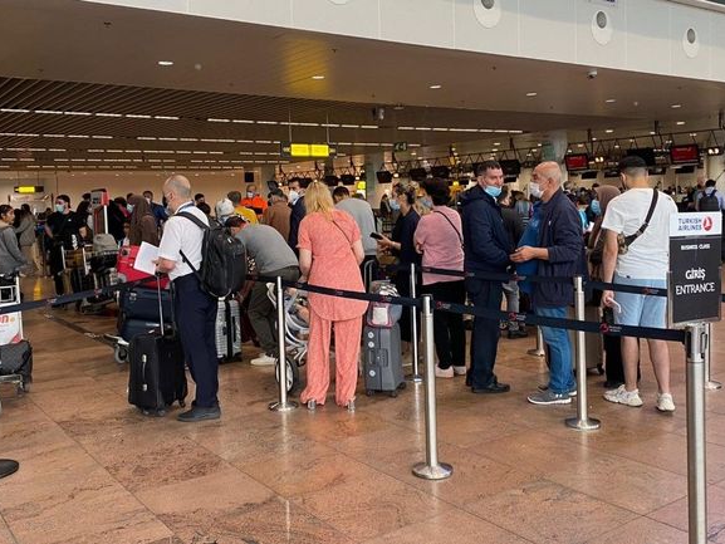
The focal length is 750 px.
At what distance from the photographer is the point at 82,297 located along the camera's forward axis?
5.33 meters

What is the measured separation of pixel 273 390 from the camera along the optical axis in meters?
6.35

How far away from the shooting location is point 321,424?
5.27 meters

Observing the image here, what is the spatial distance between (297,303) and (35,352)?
3.83 meters

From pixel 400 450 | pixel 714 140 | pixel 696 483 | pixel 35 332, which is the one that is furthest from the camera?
pixel 714 140

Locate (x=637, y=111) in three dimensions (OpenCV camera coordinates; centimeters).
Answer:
(715, -418, 1966)

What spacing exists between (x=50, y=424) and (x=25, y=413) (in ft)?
1.51

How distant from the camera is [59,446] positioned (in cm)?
498

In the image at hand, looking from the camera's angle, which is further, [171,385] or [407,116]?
[407,116]

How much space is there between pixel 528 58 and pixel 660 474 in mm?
8337

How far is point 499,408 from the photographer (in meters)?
5.53

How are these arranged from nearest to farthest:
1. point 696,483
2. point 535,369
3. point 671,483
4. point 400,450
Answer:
point 696,483 < point 671,483 < point 400,450 < point 535,369

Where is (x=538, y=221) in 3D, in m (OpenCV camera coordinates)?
(1.34, -0.38, 5.76)

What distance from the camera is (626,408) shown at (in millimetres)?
5413

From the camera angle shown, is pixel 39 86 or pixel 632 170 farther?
pixel 39 86

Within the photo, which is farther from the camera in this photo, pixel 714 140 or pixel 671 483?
pixel 714 140

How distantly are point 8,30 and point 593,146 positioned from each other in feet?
91.5

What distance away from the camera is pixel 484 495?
12.7 feet

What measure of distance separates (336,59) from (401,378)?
21.9 feet

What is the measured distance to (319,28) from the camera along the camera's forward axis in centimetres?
914

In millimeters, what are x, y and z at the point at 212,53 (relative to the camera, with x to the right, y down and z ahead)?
(-2136, -3123, 10758)

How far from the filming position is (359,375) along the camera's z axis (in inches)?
268

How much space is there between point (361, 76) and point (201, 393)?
8529 millimetres
